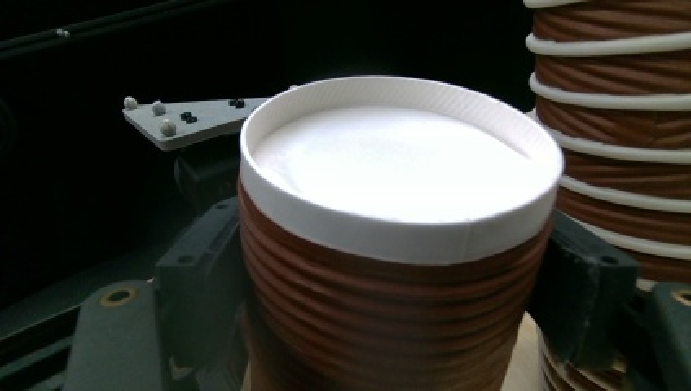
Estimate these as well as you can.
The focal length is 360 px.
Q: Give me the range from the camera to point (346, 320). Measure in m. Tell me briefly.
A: From the lens, point (346, 320) is about 0.062 m away.
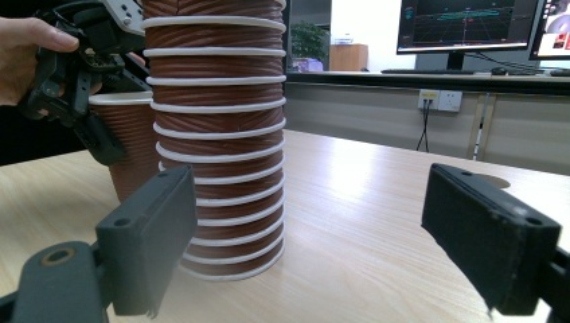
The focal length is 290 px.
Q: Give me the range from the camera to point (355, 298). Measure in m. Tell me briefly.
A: From the lens, point (355, 298) is about 0.180 m away.
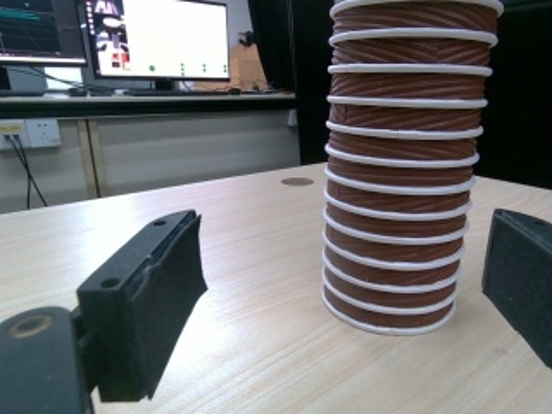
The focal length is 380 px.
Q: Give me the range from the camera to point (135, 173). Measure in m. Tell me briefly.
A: From the lens, point (135, 173) is about 1.465 m away.
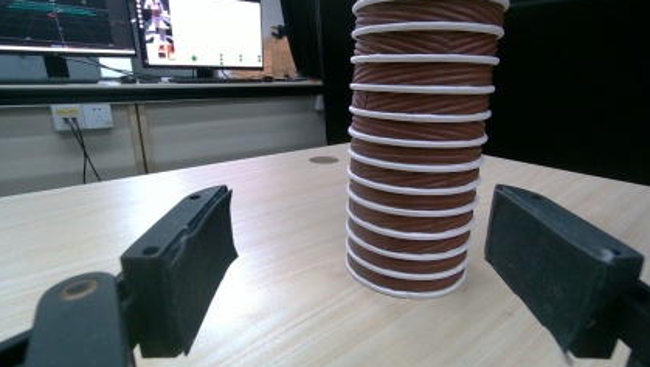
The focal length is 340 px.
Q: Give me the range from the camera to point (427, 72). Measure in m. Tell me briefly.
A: From the lens, point (427, 72) is about 0.174 m away.
